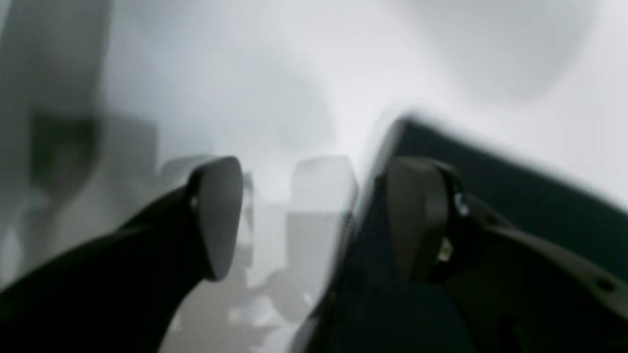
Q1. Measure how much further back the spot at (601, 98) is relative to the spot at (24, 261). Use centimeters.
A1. 2.7cm

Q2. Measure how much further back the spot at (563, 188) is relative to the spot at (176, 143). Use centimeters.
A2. 2.2cm

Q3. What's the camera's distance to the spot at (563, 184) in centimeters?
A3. 15.6cm

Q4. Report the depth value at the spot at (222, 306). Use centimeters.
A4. 14.0cm

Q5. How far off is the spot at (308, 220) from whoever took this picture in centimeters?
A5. 14.2cm

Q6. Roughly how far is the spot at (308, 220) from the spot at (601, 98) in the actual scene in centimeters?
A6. 17.5cm

